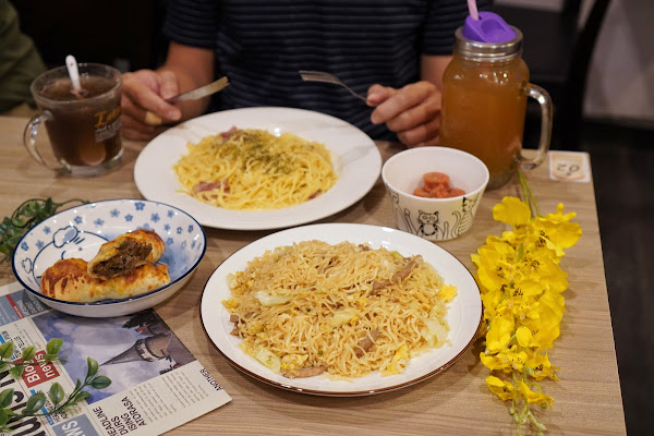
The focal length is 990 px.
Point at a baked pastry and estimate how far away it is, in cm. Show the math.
Pixel: (98, 289)
Endpoints: (40, 282), (169, 280)
Size in the image = sqrt((169 - 40)^2 + (282 - 280)^2) = 129 px
True size ≈ 10.8 cm
Distance from the camera = focal length * true size / size in the image = 990 * 10.8 / 129 = 82.9 cm
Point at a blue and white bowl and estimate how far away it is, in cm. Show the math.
Pixel: (101, 230)
Endpoints: (14, 258), (204, 239)
Size in the image = sqrt((204 - 14)^2 + (258 - 239)^2) = 191 px
True size ≈ 17.5 cm
Distance from the camera = focal length * true size / size in the image = 990 * 17.5 / 191 = 90.7 cm
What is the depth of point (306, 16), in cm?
119.9
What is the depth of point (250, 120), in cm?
115.2
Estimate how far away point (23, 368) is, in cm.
78.3
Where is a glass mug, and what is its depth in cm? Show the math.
Pixel: (492, 106)
Endpoints: (462, 27), (508, 180)
Size in the image = sqrt((508 - 462)^2 + (180 - 27)^2) = 160 px
True size ≈ 15.5 cm
Distance from the camera = focal length * true size / size in the image = 990 * 15.5 / 160 = 95.9 cm
